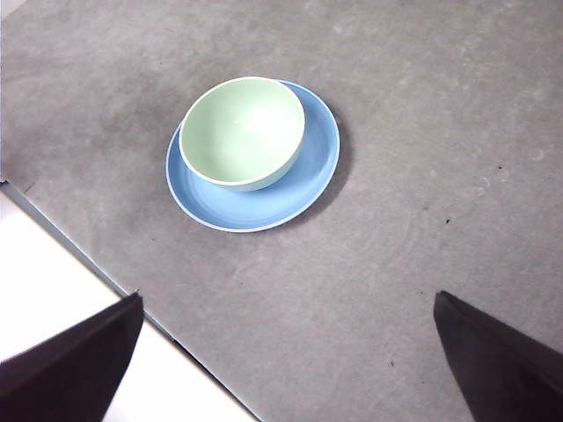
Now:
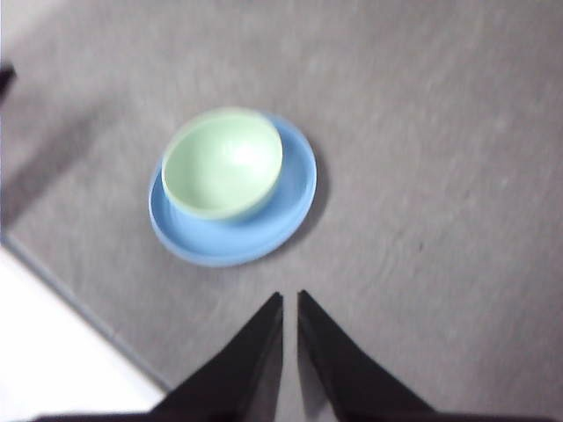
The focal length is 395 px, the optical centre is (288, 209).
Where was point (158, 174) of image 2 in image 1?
[175, 139]
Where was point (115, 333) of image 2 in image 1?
hidden
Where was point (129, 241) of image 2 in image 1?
[146, 206]
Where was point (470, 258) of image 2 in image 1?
[499, 234]
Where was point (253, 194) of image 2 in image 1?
[273, 162]
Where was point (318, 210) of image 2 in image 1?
[340, 180]
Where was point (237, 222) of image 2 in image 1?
[256, 190]
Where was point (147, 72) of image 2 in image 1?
[164, 33]
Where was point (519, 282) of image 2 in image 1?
[550, 259]
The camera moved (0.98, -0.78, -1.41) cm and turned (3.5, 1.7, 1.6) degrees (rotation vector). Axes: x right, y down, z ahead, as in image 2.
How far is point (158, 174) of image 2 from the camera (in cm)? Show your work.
Match in image 1: (175, 139)
Lens distortion: small
With the camera's turn undone = (175, 139) rotated by (-3.5, -1.7, -1.6) degrees = (162, 166)
Parallax in y = 166 - 174 = -8 px, too small to triangulate
Depth by eye ≈ 49.4 cm
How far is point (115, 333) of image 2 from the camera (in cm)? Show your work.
Match in image 1: hidden, so can't triangulate
Depth by eye ≈ 41.9 cm
